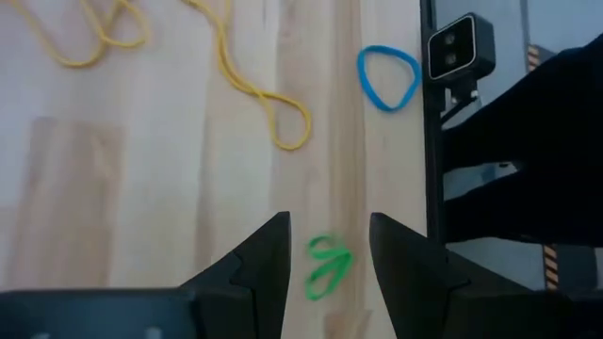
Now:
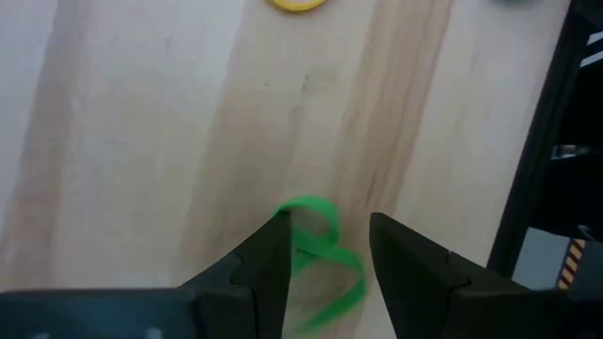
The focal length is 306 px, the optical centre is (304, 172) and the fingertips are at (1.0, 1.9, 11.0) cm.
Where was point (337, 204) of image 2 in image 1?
[334, 231]
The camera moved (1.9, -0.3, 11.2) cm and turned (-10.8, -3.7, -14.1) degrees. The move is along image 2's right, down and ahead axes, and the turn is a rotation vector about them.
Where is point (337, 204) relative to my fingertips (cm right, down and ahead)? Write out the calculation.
Match in image 1: (334, 231)
Lens distortion: small, but the parallax is too slight for a reliable depth
Depth: about 11.6 cm
Right of the camera = (x - centre x) * depth / focal length = (337 - 304) * 11.6 / 306 = 1.3 cm
Down from the camera = (y - centre y) * depth / focal length = (204 - 172) * 11.6 / 306 = 1.2 cm
From the fingertips = (right, down, depth) - fingertips = (1.3, 1.2, 11.6) - (1.0, 1.9, 11.0) = (0.3, -0.7, 0.6) cm
Between the fingers? maybe
